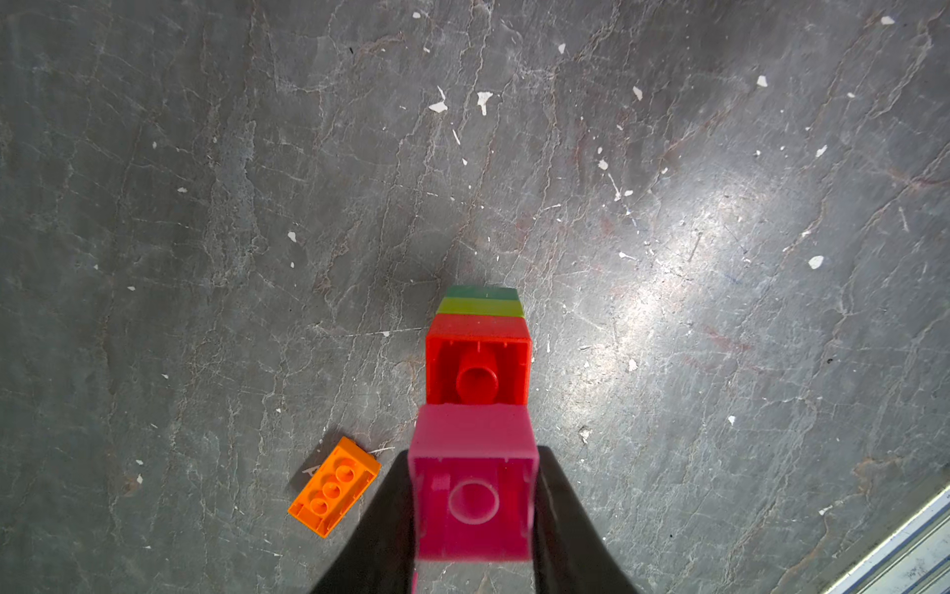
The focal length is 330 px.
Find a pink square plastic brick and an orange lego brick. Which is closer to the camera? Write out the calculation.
Pink square plastic brick: at (473, 450), depth ≈ 7.6 cm
Orange lego brick: at (344, 475), depth ≈ 22.1 cm
Comparison: 7.6 < 22.1
Closer: pink square plastic brick
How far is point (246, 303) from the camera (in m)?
0.209
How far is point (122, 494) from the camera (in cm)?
24.7
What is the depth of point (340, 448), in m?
0.211
